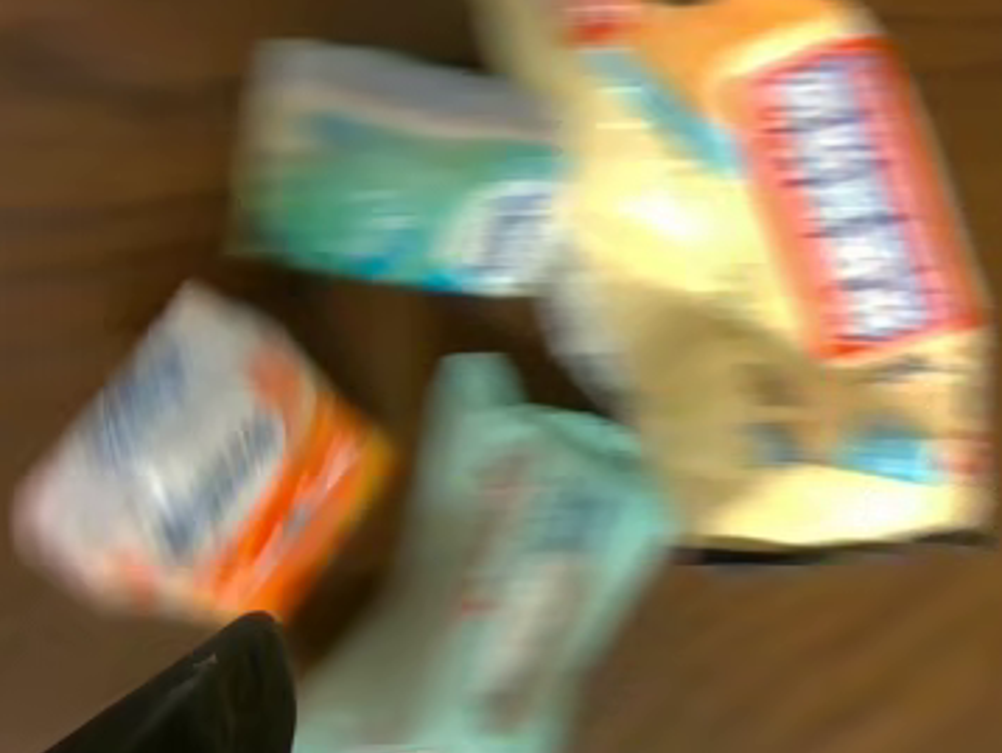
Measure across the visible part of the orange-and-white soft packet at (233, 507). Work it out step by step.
Physical size ≈ 6.6 cm
Edge pixels: (99, 398), (316, 575)
Apparent size = √((316 − 99)² + (575 − 398)²) = 280 px
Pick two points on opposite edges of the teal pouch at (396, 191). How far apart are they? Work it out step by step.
Physical size ≈ 5.6 cm
Edge pixels: (384, 282), (415, 63)
Apparent size = √((415 − 384)² + (282 − 63)²) = 221 px
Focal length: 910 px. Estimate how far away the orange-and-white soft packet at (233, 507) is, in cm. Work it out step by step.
Distance = focal length × physical size ÷ apparent size = 910 × 6.6 ÷ 280 = 21.4 cm
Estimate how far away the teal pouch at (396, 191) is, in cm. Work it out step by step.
Distance = focal length × physical size ÷ apparent size = 910 × 5.6 ÷ 221 = 23.1 cm
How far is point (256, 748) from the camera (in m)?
0.086
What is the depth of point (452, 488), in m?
0.227
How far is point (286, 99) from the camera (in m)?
0.212
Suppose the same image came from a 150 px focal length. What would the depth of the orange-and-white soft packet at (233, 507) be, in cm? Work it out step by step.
Distance = focal length × physical size ÷ apparent size = 150 × 6.6 ÷ 280 = 3.5 cm
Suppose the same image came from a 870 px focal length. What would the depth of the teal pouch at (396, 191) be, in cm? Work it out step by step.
Distance = focal length × physical size ÷ apparent size = 870 × 5.6 ÷ 221 = 22.0 cm
